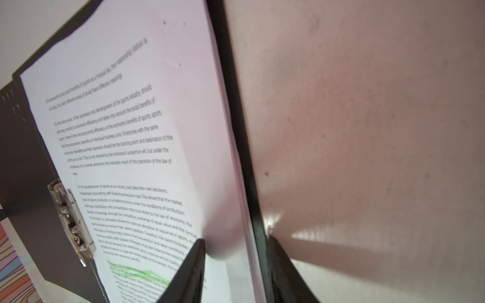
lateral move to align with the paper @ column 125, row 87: 59mm left
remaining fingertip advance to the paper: 39mm
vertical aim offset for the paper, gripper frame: 74mm up
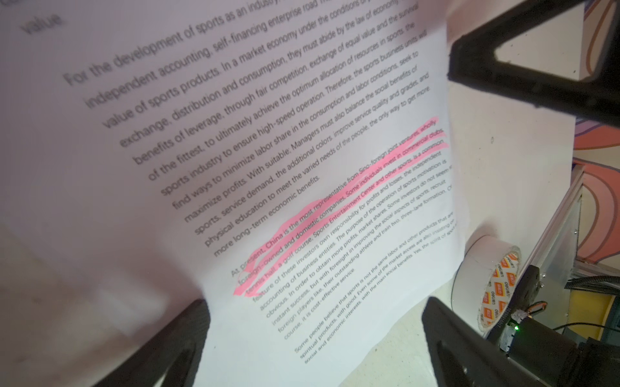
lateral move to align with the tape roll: 164mm right
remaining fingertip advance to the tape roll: 81mm
